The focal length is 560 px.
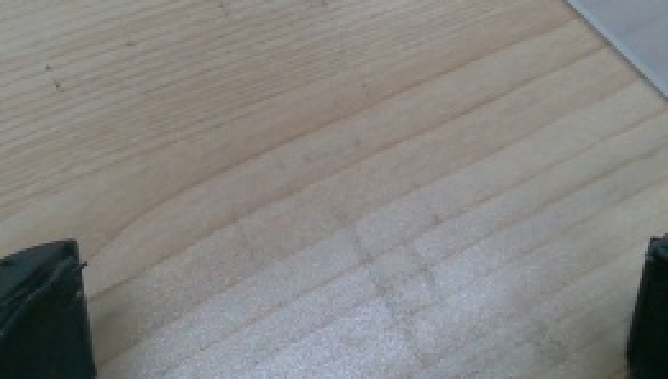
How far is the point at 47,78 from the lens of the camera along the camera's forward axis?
12.3 cm

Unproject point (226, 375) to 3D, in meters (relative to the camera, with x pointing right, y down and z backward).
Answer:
(-0.018, 0.032, -0.092)

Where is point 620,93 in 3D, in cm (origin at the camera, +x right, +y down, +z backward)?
(6.2, -2.1, -12.7)

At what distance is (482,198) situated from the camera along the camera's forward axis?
11.2 cm

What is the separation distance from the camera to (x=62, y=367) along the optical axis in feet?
0.244

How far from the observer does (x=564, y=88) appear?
12.7 cm

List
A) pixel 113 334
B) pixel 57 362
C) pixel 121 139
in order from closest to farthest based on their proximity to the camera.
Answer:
1. pixel 57 362
2. pixel 113 334
3. pixel 121 139

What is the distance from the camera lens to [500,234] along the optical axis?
0.108 m

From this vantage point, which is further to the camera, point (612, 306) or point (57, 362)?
point (612, 306)

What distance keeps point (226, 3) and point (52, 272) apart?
8.5 centimetres

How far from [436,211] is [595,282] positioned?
31 mm

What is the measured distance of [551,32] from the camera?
0.135m

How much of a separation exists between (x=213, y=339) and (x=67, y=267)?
1.16 inches

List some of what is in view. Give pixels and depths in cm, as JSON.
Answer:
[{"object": "worktop", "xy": [142, 113], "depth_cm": 11.9}]

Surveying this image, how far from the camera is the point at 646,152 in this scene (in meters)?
0.119

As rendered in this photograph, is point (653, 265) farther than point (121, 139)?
No

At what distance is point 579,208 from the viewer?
0.111 metres

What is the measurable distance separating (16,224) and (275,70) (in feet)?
0.206
